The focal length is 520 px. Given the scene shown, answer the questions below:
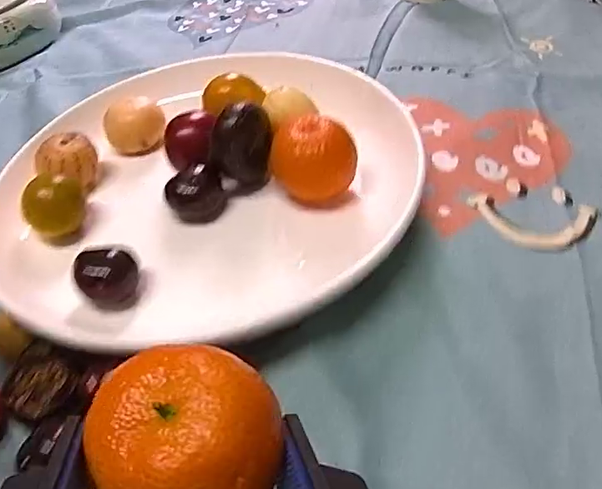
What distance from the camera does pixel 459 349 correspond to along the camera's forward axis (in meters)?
0.213

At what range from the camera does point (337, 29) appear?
465 millimetres

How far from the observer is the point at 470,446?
180 millimetres

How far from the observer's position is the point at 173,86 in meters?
0.361

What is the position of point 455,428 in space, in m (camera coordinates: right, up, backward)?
(0.063, -0.069, -0.187)

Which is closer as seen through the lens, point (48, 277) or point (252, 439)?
point (252, 439)

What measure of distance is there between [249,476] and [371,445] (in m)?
0.105

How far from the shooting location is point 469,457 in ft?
0.582

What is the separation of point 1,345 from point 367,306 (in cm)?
17.7

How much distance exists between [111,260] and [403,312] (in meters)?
0.137

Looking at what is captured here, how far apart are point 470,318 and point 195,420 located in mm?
164

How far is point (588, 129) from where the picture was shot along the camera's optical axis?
313 mm

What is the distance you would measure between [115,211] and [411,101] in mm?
218

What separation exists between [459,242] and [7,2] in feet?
1.881

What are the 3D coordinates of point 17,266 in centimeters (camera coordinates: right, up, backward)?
(-15.4, -1.0, -25.0)

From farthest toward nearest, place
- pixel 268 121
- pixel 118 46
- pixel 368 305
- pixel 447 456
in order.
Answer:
pixel 118 46 → pixel 268 121 → pixel 368 305 → pixel 447 456

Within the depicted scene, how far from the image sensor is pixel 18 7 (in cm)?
51.1

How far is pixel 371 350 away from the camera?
217 mm

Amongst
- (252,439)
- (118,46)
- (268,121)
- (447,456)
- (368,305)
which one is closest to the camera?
(252,439)

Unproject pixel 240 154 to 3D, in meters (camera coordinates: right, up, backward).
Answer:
(-0.031, 0.048, -0.268)

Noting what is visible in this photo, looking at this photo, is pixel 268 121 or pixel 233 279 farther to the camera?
pixel 268 121

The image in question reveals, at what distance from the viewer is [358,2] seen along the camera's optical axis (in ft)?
1.676
